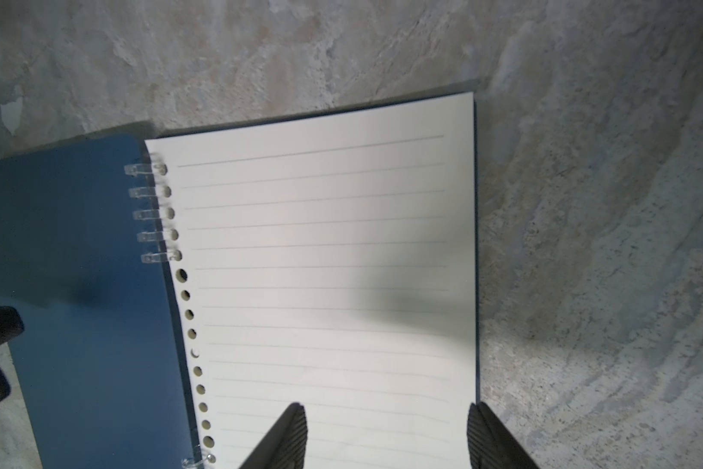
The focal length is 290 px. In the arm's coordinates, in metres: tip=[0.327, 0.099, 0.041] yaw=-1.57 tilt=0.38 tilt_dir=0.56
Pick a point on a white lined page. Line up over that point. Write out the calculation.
White lined page: pixel (323, 221)
Spot straight below the gripper: (400, 357)
Offset right in the picture: about -0.036 m
Offset up in the picture: about 0.059 m
Picture right, in the arm's axes = (cos(yaw), sin(yaw)) = (cos(-1.57), sin(-1.57)) = (0.001, -1.000)
Picture up, in the arm's axes = (-sin(yaw), cos(yaw)) = (1.000, 0.001)
Move = offset right * picture right + offset up * picture up = -0.036 * (0.001, -1.000) + 0.059 * (1.000, 0.001) = (0.059, 0.036) m
Target = tip + move = (0.327, 0.099) + (0.059, 0.036) = (0.386, 0.135) m
Distance to move = sqrt(0.059^2 + 0.036^2) = 0.069 m
Lined up before the move (within 0.02 m)? 0.069 >= 0.02, so no
